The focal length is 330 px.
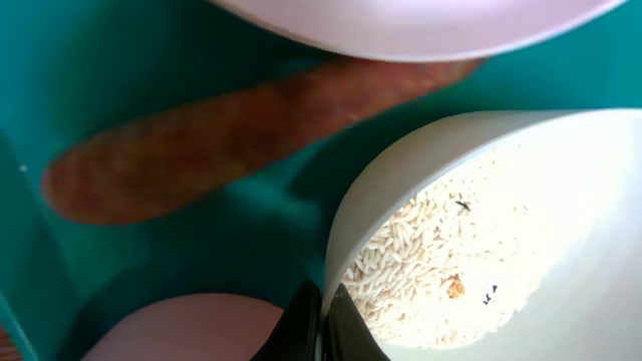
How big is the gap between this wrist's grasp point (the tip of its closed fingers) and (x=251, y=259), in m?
0.04

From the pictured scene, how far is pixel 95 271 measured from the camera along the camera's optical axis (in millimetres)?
121

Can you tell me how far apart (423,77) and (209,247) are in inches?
3.69

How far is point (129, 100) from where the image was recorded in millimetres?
97

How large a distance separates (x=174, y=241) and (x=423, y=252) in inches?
3.50

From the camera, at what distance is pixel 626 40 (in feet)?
0.34

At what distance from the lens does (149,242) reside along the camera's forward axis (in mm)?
118

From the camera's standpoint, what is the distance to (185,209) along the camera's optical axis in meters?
0.11

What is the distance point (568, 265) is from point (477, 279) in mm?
34

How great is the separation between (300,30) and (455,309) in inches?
4.31

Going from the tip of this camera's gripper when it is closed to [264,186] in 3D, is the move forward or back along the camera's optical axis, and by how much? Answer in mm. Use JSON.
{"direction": "forward", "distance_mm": 18}

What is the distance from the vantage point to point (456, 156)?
7.4cm

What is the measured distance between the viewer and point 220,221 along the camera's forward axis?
0.12 metres

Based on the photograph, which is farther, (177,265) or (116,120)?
(177,265)

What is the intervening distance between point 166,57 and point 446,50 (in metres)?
0.08

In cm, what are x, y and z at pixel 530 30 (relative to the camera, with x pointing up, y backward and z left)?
(3.7, -8.0, -5.1)

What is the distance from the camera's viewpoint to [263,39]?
0.09 meters

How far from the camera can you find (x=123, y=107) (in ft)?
0.32

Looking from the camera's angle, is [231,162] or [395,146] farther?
[395,146]

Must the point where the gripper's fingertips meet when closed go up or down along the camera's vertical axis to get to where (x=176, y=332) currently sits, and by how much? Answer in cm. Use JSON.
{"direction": "down", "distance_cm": 1.8}

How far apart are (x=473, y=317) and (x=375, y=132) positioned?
8.1 centimetres

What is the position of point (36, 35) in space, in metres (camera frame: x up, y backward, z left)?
(0.039, -0.087, 0.077)

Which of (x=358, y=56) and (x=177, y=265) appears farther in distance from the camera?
(x=177, y=265)

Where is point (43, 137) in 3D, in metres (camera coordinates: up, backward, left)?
(0.013, -0.099, 0.085)

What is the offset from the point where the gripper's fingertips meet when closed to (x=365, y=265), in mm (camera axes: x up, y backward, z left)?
(6, -14, -16)
